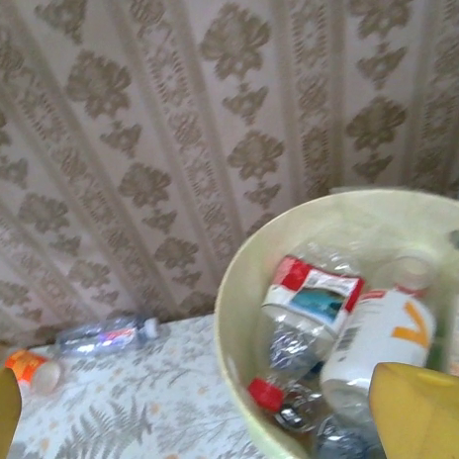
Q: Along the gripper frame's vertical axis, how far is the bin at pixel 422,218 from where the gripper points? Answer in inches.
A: down by 2.5in
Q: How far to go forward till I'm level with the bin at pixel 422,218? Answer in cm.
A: 26.1cm
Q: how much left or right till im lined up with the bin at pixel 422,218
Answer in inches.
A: right by 8.6in
